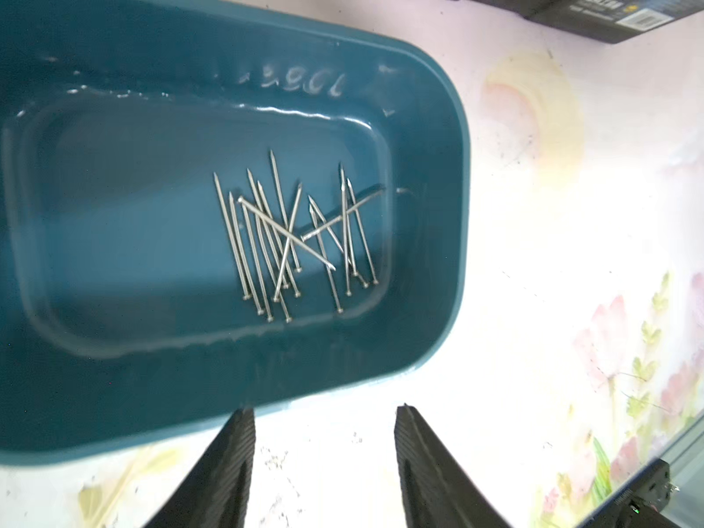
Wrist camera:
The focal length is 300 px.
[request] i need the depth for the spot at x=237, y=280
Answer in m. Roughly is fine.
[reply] It's roughly 0.18 m from the lens.
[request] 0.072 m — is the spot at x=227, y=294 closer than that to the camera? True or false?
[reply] False
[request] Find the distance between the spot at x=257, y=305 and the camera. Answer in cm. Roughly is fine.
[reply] Roughly 19 cm from the viewpoint.
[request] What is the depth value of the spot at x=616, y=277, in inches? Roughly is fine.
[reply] It's roughly 15 in from the lens.
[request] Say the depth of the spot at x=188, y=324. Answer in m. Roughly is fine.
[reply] Close to 0.17 m.
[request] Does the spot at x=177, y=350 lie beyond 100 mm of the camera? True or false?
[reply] True
